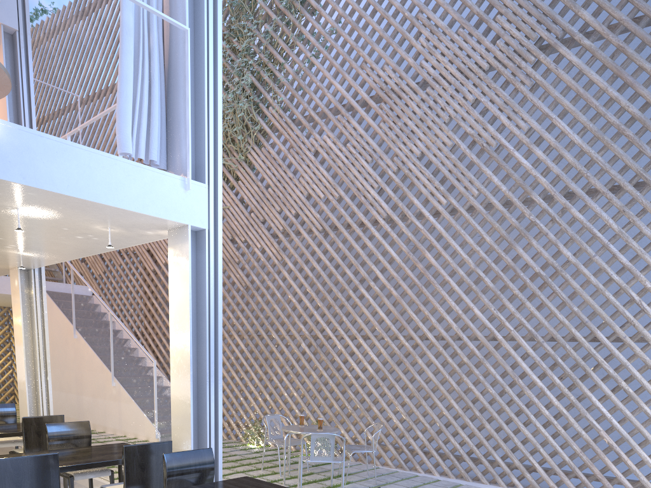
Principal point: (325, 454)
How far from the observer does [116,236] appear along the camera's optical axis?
2.27m

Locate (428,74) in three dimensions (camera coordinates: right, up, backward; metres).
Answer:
(0.64, 2.35, -3.24)

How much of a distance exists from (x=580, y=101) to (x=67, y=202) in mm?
3707

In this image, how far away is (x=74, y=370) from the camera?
492cm

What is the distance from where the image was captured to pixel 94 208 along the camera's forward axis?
6.01 feet

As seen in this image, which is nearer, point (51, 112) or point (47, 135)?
point (47, 135)

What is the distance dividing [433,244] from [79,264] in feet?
13.5

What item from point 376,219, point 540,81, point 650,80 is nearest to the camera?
point 650,80

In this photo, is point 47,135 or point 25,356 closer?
point 47,135

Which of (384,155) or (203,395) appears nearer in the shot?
(203,395)

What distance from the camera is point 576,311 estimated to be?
2.87 m

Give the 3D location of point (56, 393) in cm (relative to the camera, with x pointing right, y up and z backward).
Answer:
(-266, 60, -517)

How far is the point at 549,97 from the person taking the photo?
385cm

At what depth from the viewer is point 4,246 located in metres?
2.60

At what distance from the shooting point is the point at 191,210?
6.60 ft

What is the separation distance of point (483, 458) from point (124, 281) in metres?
4.05

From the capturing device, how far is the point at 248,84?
3964mm

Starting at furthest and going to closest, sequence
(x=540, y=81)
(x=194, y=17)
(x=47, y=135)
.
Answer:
(x=540, y=81) > (x=194, y=17) > (x=47, y=135)

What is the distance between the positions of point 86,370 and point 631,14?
14.9 feet

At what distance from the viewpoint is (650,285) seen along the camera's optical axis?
8.73 ft

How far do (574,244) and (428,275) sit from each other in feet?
4.38

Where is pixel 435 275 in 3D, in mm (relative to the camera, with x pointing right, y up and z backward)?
(708, 1154, -3376)

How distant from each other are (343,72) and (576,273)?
2103mm
